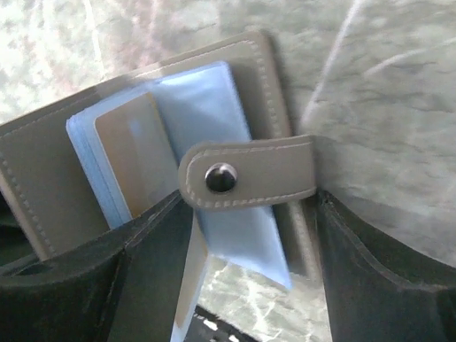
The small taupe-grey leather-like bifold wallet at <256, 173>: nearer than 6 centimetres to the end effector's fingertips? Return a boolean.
true
